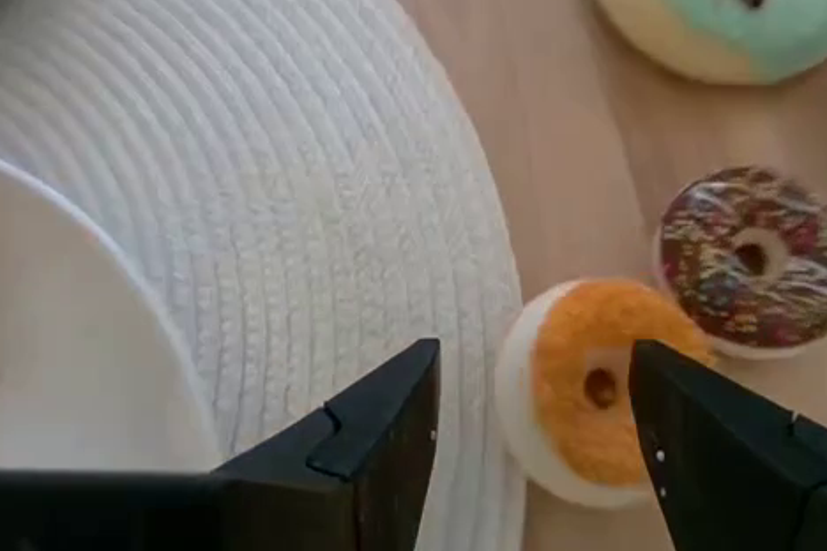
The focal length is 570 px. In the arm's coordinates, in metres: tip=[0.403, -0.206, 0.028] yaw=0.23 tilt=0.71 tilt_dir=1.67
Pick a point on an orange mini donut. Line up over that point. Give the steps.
Orange mini donut: pixel (594, 385)
Going straight down, the gripper lands at: (517, 373)
Error right in the picture: about 0.016 m
Error up in the picture: about -0.002 m
Picture right, in the arm's axes = (cos(yaw), sin(yaw)) = (cos(0.23), sin(0.23)) = (0.974, 0.228)
Picture up, in the arm's axes = (-sin(yaw), cos(yaw)) = (-0.228, 0.974)
Move = error right * picture right + error up * picture up = 0.016 * (0.974, 0.228) + (-0.002) * (-0.228, 0.974) = (0.016, 0.002) m
New position = tip + move = (0.403, -0.206) + (0.016, 0.002) = (0.419, -0.204) m
Distance to move = sqrt(0.016^2 + 0.002^2) = 0.016 m
Lined up to begin with (within 0.02 m)? 0.016 < 0.02, so yes
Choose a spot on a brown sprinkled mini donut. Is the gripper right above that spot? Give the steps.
Brown sprinkled mini donut: pixel (755, 258)
Going straight down, the gripper lands at: (517, 373)
Error right in the picture: about 0.058 m
Error up in the picture: about 0.029 m
Picture right, in the arm's axes = (cos(yaw), sin(yaw)) = (cos(0.23), sin(0.23)) = (0.974, 0.228)
Picture up, in the arm's axes = (-sin(yaw), cos(yaw)) = (-0.228, 0.974)
Move = error right * picture right + error up * picture up = 0.058 * (0.974, 0.228) + 0.029 * (-0.228, 0.974) = (0.050, 0.041) m
New position = tip + move = (0.403, -0.206) + (0.050, 0.041) = (0.453, -0.165) m
Distance to move = sqrt(0.050^2 + 0.041^2) = 0.065 m
Lined up (within 0.02 m)? 0.065 >= 0.02, so no
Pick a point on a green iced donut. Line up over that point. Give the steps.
Green iced donut: pixel (741, 2)
Going straight down, the gripper lands at: (517, 373)
Error right in the picture: about 0.056 m
Error up in the picture: about 0.090 m
Picture right, in the arm's axes = (cos(yaw), sin(yaw)) = (cos(0.23), sin(0.23)) = (0.974, 0.228)
Picture up, in the arm's axes = (-sin(yaw), cos(yaw)) = (-0.228, 0.974)
Move = error right * picture right + error up * picture up = 0.056 * (0.974, 0.228) + 0.090 * (-0.228, 0.974) = (0.034, 0.100) m
New position = tip + move = (0.403, -0.206) + (0.034, 0.100) = (0.437, -0.106) m
Distance to move = sqrt(0.034^2 + 0.100^2) = 0.106 m
Lined up to begin with (within 0.02 m)? 0.106 >= 0.02, so no
